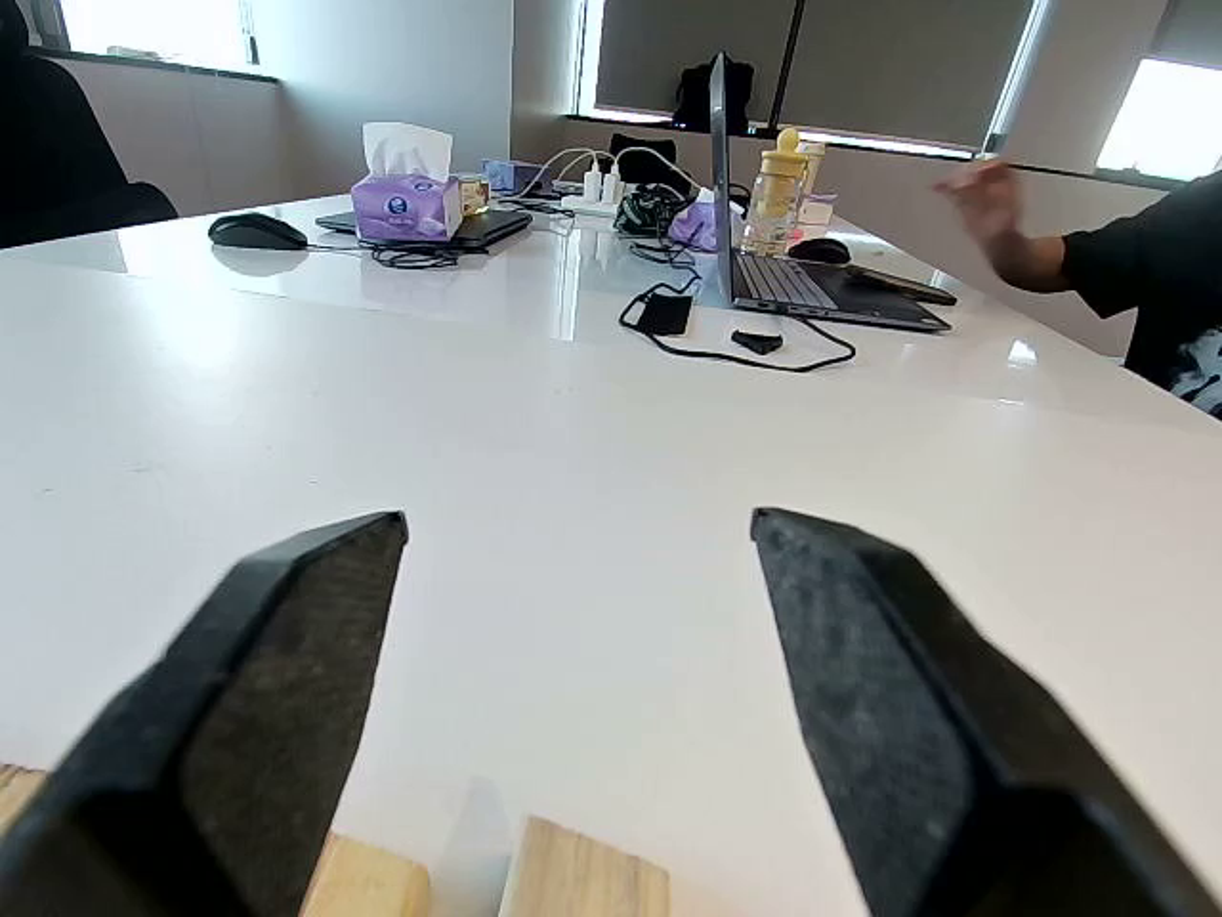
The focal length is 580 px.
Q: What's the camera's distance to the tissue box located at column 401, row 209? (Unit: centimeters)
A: The tissue box located at column 401, row 209 is at a depth of 70.8 cm.
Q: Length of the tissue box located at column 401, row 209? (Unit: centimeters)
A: Tip to tip, the tissue box located at column 401, row 209 measures about 12.8 cm.
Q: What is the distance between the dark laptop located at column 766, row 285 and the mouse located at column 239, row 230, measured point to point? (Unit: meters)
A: As the crow flies, the dark laptop located at column 766, row 285 to the mouse located at column 239, row 230 is 0.623 m.
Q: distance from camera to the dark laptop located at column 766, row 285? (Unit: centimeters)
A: From where the picture was taken, the dark laptop located at column 766, row 285 is about 72.1 cm away.
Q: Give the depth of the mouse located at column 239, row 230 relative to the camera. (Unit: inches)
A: The camera sees the mouse located at column 239, row 230 at a depth of 26.1 in.
